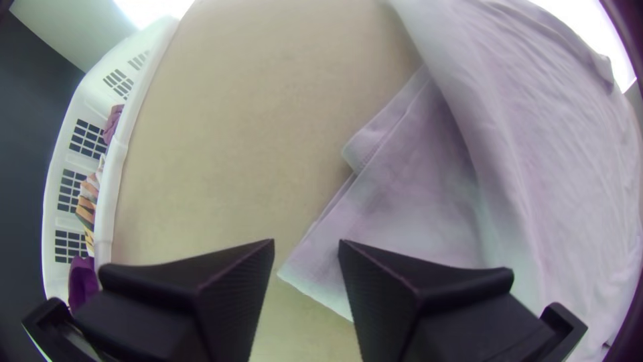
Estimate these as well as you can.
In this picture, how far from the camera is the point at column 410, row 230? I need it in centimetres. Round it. ~12 cm
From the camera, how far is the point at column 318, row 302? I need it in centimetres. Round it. ~13 cm
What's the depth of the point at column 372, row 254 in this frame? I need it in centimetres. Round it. ~8 cm
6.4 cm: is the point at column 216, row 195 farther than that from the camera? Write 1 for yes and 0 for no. 1
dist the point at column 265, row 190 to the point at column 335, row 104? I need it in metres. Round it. ~0.08 m
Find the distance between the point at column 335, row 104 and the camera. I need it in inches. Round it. ~6 in
